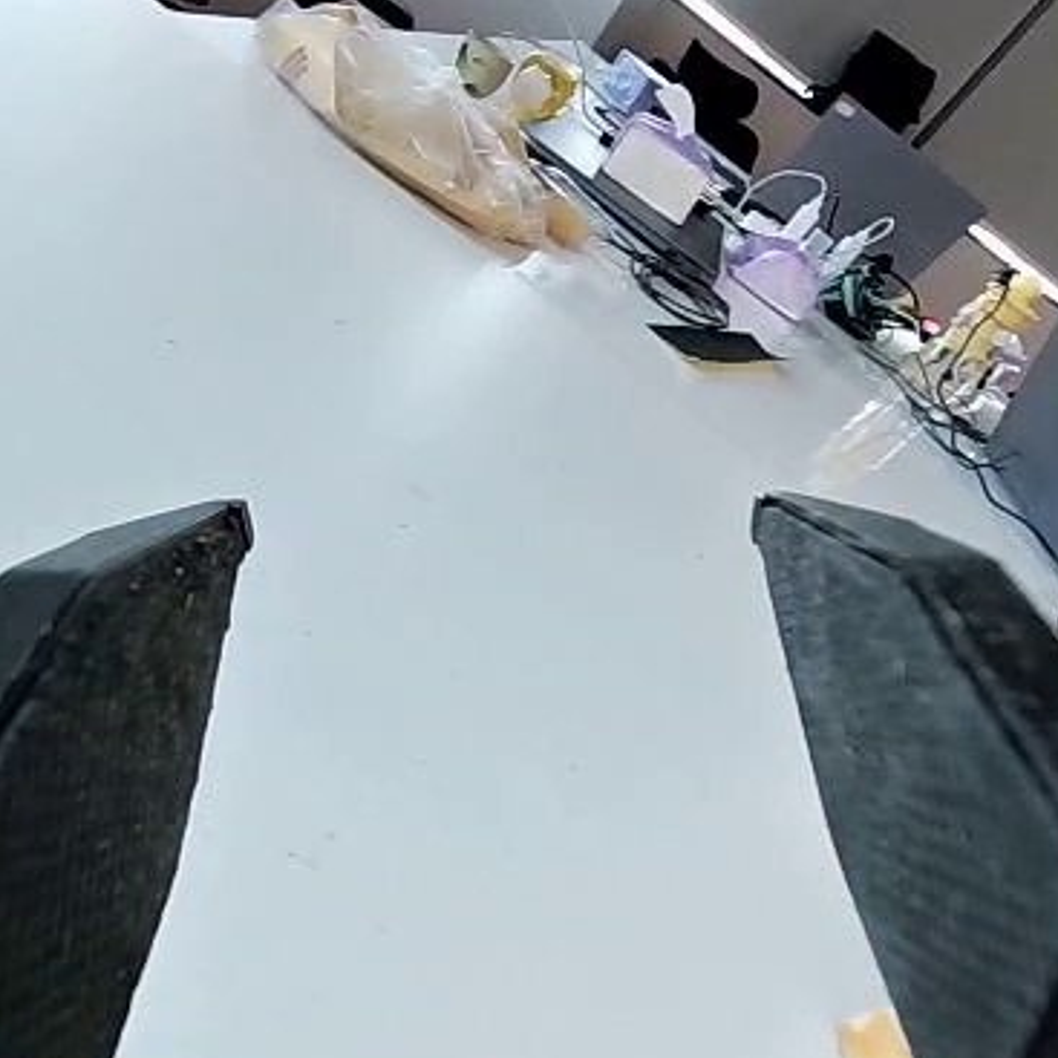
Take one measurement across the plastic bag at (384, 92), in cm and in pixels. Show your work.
Physical span ≈ 25.3 cm
Opposite edges: (273, 6), (578, 243)
Span in the image = √((578 − 273)² + (243 − 6)²) = 386 px
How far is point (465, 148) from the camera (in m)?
0.54
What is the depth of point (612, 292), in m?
0.63
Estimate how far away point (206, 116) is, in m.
0.42
